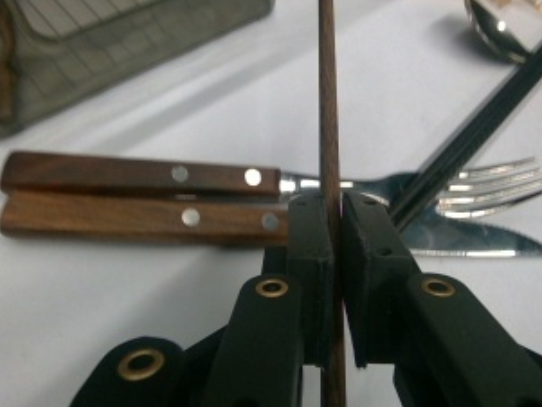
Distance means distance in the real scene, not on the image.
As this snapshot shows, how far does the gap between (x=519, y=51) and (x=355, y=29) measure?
9.1 centimetres

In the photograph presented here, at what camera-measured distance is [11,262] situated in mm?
139

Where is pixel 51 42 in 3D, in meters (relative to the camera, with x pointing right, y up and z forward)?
(-0.077, 0.057, 0.142)

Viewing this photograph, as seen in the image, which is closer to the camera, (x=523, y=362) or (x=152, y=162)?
(x=523, y=362)

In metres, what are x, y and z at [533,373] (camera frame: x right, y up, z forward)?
(0.034, -0.022, 0.049)

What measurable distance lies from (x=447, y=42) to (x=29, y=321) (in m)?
0.23

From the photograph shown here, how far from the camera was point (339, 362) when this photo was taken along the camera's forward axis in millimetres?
82

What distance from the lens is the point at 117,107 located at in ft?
0.57

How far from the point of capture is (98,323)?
132mm

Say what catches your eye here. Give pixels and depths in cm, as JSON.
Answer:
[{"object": "black chopsticks", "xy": [490, 119], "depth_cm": 18.0}, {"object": "brown chopstick", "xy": [328, 92], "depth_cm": 11.3}]

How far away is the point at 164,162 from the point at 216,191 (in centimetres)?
2.3

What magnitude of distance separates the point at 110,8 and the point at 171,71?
4.1 cm

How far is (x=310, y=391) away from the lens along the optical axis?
110 mm

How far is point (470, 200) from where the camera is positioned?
165mm

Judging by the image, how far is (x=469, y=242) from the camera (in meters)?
0.15

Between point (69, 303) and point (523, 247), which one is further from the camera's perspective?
point (523, 247)

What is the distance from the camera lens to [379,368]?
0.410 feet

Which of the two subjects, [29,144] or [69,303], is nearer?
[69,303]
